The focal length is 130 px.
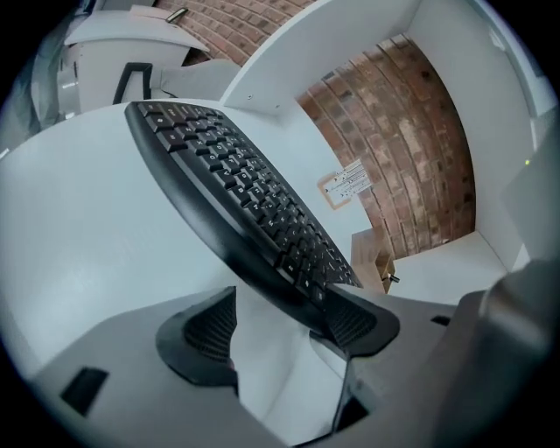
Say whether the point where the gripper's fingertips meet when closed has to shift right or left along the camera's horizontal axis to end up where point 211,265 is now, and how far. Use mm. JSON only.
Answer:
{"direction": "left", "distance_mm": 74}

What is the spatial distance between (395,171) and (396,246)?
0.343 metres

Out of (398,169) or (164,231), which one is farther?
(398,169)

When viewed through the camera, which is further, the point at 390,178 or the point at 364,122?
the point at 390,178

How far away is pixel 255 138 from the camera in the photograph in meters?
0.240

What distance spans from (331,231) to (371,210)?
274 mm

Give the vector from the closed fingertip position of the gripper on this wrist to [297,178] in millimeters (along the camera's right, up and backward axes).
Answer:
(30, 158, -196)

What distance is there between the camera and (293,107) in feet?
1.072

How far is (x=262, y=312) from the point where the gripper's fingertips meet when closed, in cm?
6.0

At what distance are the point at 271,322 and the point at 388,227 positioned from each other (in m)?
0.589

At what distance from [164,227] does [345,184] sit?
42.1cm

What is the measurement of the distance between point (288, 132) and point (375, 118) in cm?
29.7

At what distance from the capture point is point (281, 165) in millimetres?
274

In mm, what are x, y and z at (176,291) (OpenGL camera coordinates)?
(-85, -57, -84)

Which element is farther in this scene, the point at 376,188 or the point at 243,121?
the point at 376,188

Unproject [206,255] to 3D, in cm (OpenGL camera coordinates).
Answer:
(-7.1, -3.2, -11.3)

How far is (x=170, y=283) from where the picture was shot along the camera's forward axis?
0.272ft

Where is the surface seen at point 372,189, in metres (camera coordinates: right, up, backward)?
(0.345, 0.126, -0.436)

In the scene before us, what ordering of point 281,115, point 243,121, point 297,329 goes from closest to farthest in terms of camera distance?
point 297,329 → point 243,121 → point 281,115

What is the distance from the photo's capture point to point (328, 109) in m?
0.356

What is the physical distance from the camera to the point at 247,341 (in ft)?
0.348

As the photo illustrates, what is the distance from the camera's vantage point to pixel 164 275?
3.24 inches

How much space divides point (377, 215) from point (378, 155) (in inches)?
9.39

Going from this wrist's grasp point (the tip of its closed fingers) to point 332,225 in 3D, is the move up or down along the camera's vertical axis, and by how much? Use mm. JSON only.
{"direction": "up", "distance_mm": 46}

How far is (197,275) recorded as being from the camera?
0.333 ft

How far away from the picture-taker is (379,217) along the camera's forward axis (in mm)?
474

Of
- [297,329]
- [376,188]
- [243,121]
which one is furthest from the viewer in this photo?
[376,188]
